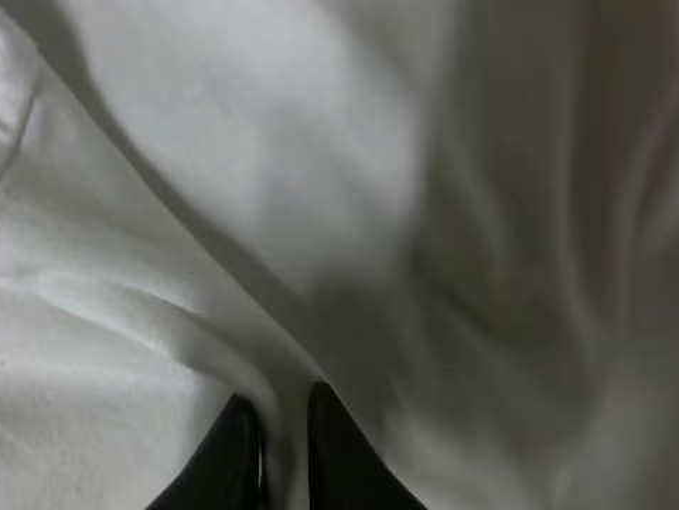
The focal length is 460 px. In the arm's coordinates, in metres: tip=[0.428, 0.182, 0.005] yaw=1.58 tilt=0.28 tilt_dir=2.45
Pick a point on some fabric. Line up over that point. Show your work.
Fabric: at (188, 200)
Spot straight below the gripper: (270, 393)
Error right in the image ≈ -0.018 m
Error up in the image ≈ 0.044 m
Image right, in the arm's axes = (cos(yaw), sin(yaw)) = (cos(1.58), sin(1.58)) = (-0.009, 1.000)
Image up, in the arm's axes = (-sin(yaw), cos(yaw)) = (-1.000, -0.009)
Move = error right × image right + error up × image up = -0.018 × (-0.009, 1.000) + 0.044 × (-1.000, -0.009) = (-0.044, -0.018) m
New position = tip + move = (0.428, 0.182) + (-0.044, -0.018) = (0.384, 0.164) m
Distance to move = √((-0.044)² + (-0.018)²) = 0.048 m
Already lined up (within 0.02 m)? 0.048 ≥ 0.02, so no
